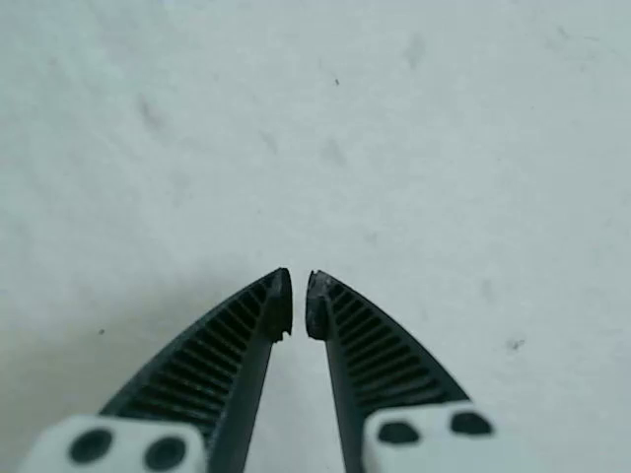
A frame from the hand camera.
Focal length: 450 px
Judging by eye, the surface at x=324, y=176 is six inches from the camera.
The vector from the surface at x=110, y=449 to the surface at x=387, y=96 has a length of six inches.
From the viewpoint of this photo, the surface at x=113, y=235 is six inches away.
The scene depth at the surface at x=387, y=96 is seven inches.
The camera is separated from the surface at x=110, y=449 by three inches.
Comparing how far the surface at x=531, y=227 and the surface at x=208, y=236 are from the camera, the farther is the surface at x=531, y=227.
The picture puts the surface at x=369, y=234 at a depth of six inches.
